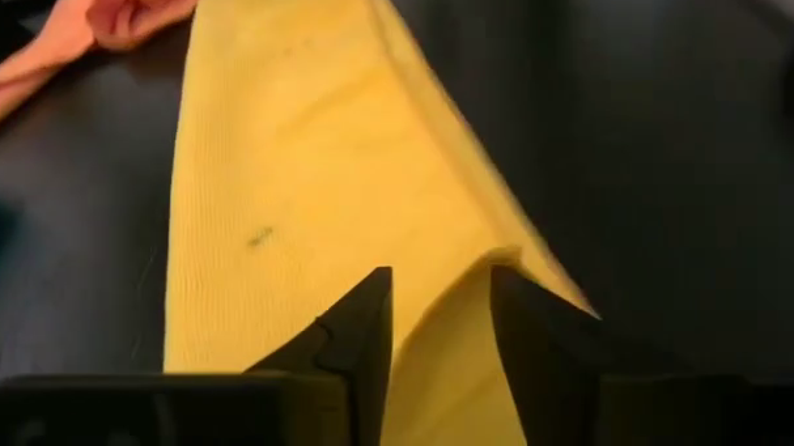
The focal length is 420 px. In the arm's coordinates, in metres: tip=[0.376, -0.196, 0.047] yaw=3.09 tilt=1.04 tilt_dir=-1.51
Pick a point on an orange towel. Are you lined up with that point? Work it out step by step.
Orange towel: at (115, 8)
Where the gripper would land if it went straight down: (460, 353)
Gap right in the image ≈ -0.276 m
Gap up in the image ≈ 0.321 m
Image right, in the arm's axes = (cos(yaw), sin(yaw)) = (cos(3.09), sin(3.09)) = (-0.999, 0.052)
Image up, in the arm's axes = (-sin(yaw), cos(yaw)) = (-0.052, -0.999)
Move = gap right × image right + gap up × image up = -0.276 × (-0.999, 0.052) + 0.321 × (-0.052, -0.999) = (0.259, -0.335) m
New position = tip + move = (0.376, -0.196) + (0.259, -0.335) = (0.635, -0.531) m
Length of the move = √(0.259² + (-0.335)²) = 0.423 m
Lined up (within 0.02 m)? 0.423 ≥ 0.02, so no
